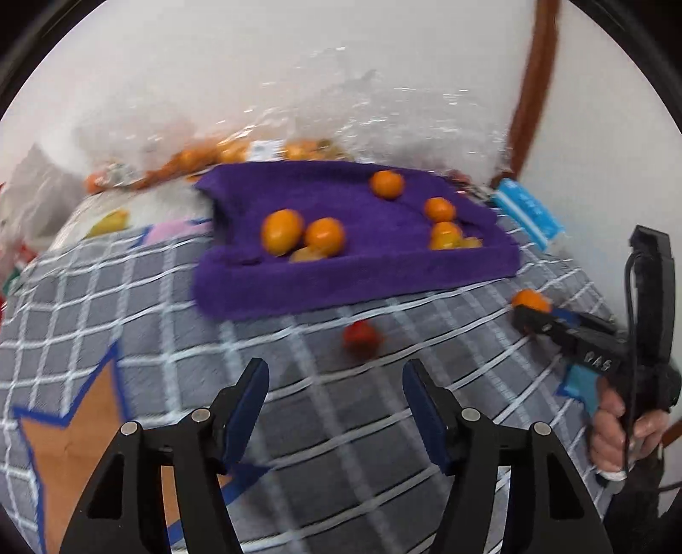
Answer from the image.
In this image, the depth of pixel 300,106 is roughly 13.4 inches.
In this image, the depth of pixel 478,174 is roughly 19.0 inches.
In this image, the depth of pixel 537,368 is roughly 6.9 inches.
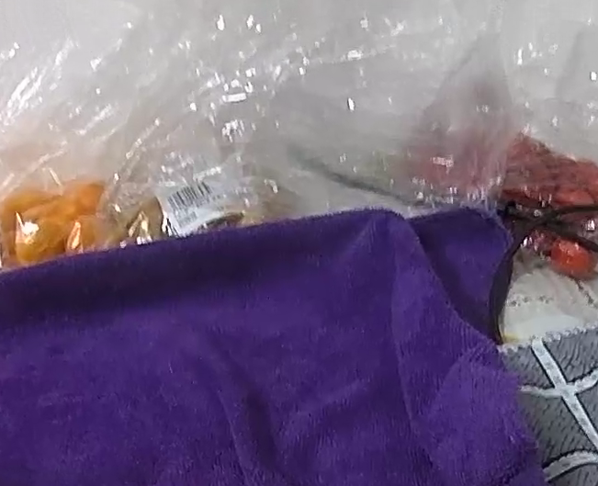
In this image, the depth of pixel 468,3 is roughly 8.6 inches.
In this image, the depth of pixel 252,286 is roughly 10.2 inches.
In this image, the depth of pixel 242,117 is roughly 11.2 inches.
